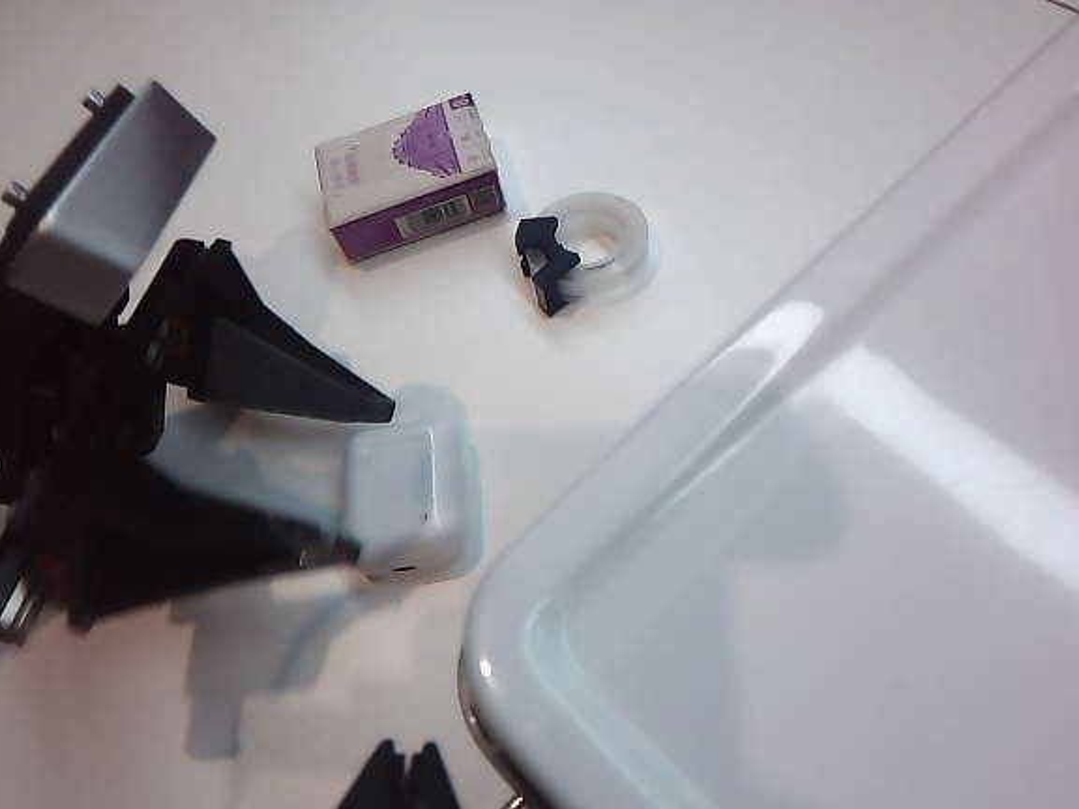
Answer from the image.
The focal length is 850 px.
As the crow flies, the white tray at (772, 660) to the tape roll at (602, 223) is 17.8 cm.
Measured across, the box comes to 7.2 cm.
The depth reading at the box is 35.0 cm.
